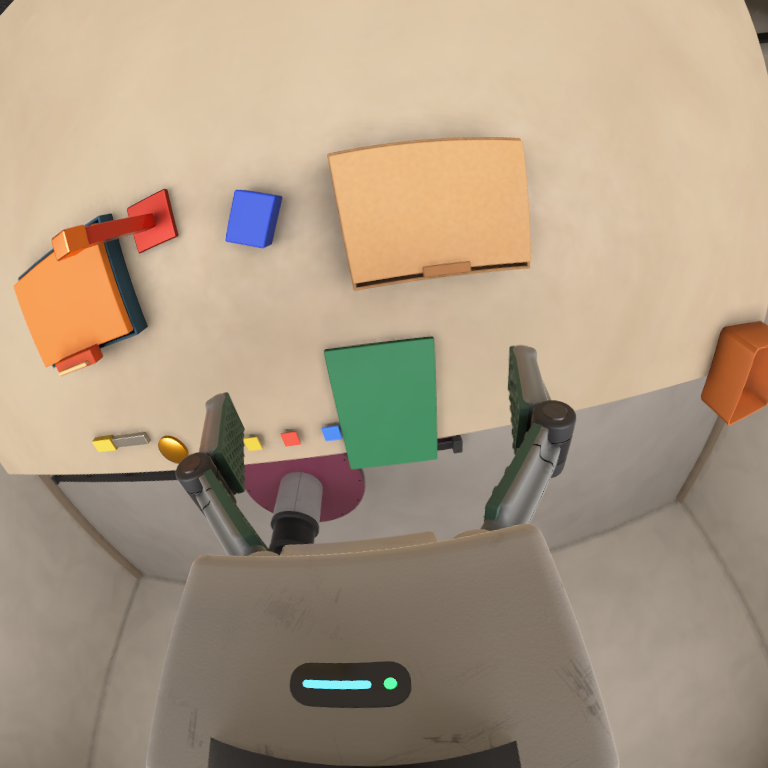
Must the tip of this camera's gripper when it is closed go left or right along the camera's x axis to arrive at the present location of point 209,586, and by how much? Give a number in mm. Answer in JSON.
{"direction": "left", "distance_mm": 28}

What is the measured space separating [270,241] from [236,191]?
2.38 inches

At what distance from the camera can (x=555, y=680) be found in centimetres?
3.0

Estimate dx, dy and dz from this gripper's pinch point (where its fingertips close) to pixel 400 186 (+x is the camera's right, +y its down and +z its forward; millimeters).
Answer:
(20, -151, 58)

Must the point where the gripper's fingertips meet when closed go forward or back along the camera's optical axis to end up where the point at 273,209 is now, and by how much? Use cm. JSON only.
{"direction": "forward", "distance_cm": 9.4}

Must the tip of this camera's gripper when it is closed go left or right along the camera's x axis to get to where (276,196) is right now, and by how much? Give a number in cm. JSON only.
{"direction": "left", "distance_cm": 8.7}

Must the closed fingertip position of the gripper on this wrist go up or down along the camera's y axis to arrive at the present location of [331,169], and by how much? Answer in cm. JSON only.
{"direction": "up", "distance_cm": 16.2}

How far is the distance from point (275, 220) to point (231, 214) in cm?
4.3

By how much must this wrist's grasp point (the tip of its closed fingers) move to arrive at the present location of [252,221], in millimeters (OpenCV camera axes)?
(-109, -147, 94)

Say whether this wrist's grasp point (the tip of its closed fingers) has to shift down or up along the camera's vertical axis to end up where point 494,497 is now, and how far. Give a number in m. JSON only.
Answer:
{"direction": "down", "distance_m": 0.027}

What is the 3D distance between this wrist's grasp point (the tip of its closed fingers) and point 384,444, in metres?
0.27

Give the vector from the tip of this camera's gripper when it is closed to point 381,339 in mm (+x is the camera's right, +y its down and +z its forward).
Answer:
(5, -51, 194)

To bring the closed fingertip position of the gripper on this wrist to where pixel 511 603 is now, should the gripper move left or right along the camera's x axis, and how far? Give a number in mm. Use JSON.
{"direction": "right", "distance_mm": 29}

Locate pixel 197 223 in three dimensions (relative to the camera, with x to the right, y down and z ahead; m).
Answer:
(-0.190, -0.164, 0.271)

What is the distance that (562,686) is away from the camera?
2.8 cm

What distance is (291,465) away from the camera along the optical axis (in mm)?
1096

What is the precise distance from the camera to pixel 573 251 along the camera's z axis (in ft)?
1.00

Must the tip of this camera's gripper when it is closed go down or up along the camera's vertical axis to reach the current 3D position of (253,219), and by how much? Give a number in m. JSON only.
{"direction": "up", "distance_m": 0.148}

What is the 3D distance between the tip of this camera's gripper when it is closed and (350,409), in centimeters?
23.4

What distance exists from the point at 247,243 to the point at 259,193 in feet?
0.15
